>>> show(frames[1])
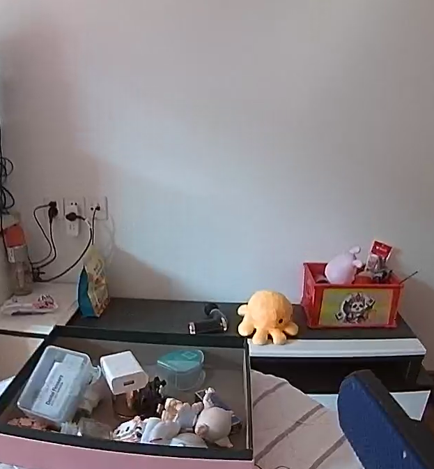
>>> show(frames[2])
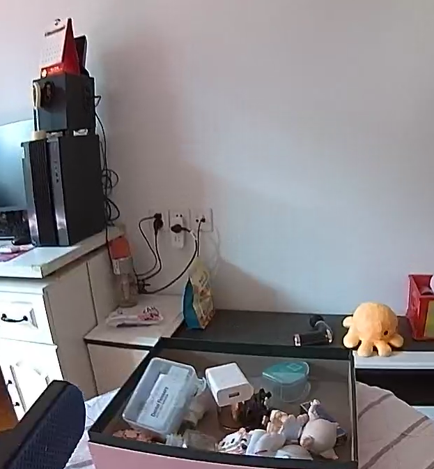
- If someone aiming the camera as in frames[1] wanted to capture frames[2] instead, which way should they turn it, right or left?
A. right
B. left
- B
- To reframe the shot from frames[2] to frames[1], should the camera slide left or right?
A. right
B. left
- A
